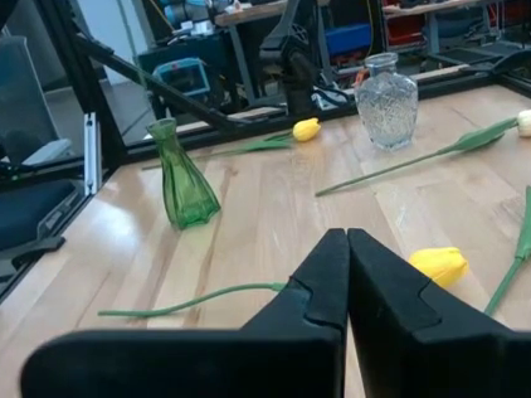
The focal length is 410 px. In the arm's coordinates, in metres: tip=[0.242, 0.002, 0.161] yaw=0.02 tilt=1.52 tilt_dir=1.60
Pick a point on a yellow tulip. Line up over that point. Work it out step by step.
Yellow tulip: at (441, 263)
Going straight down, the gripper lands: below the image
Gap right in the image ~ 0.059 m
Gap up in the image ~ 0.158 m
Image right, in the arm's axes = (cos(yaw), sin(yaw)) = (cos(0.02), sin(0.02)) = (1.000, 0.020)
Image up, in the arm's axes = (-sin(yaw), cos(yaw)) = (-0.020, 1.000)
Move = gap right * image right + gap up * image up = 0.059 * (1.000, 0.020) + 0.158 * (-0.020, 1.000) = (0.056, 0.159) m
Goal = tip + move = (0.242, 0.002) + (0.056, 0.159) = (0.298, 0.161) m
Length of the move = sqrt(0.056**2 + 0.159**2) = 0.169 m
Already lined up (within 0.02 m)? 0.169 >= 0.02, so no
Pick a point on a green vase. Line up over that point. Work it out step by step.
Green vase: at (191, 203)
Going straight down, the gripper lands: below the image
Gap right in the image ~ -0.189 m
Gap up in the image ~ 0.348 m
Image right, in the arm's axes = (cos(yaw), sin(yaw)) = (cos(0.02), sin(0.02)) = (1.000, 0.020)
Image up, in the arm's axes = (-sin(yaw), cos(yaw)) = (-0.020, 1.000)
Move = gap right * image right + gap up * image up = -0.189 * (1.000, 0.020) + 0.348 * (-0.020, 1.000) = (-0.196, 0.344) m
Goal = tip + move = (0.242, 0.002) + (-0.196, 0.344) = (0.046, 0.346) m
Length of the move = sqrt((-0.196)**2 + 0.344**2) = 0.396 m
Already lined up (within 0.02 m)? 0.396 >= 0.02, so no
